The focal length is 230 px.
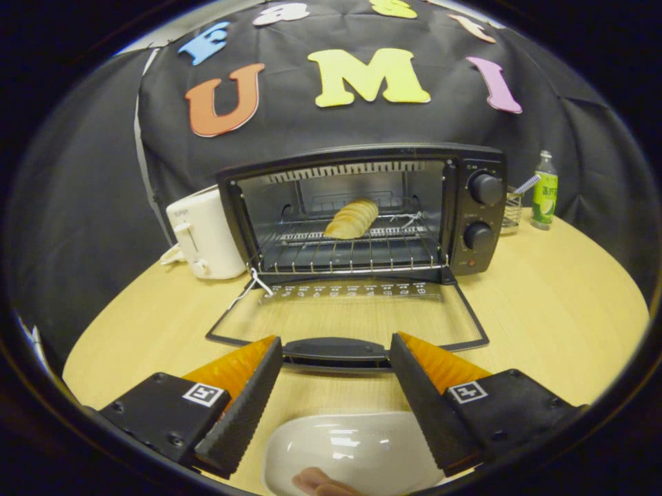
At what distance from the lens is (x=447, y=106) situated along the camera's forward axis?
469mm

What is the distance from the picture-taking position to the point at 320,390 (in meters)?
0.15

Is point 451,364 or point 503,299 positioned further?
point 503,299

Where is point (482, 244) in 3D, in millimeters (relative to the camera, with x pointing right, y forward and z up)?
(161, 203, 6)

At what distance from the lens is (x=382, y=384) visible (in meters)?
0.15

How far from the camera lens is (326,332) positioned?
0.22 meters

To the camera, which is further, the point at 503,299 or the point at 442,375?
the point at 503,299

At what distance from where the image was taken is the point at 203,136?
575 mm

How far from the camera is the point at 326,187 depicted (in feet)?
1.40

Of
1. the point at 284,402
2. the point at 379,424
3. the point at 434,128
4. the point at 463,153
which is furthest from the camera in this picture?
the point at 434,128

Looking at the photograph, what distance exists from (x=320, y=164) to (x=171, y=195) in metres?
0.78

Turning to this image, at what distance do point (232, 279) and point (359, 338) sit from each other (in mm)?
238

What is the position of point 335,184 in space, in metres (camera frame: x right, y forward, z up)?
(0.008, 0.424, 0.141)

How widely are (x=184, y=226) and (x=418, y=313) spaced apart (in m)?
0.34

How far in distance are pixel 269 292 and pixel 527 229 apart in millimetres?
521

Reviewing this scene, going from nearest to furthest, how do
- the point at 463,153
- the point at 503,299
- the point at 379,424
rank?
the point at 379,424, the point at 463,153, the point at 503,299

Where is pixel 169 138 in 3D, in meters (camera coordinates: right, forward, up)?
(-0.588, 0.564, 0.469)

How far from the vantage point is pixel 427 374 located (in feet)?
0.28

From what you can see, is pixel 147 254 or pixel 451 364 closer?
pixel 451 364

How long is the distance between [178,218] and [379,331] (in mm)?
326

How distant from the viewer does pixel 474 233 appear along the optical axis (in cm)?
20.0

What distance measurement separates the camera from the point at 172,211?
282 mm

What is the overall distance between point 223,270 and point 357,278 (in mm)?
207
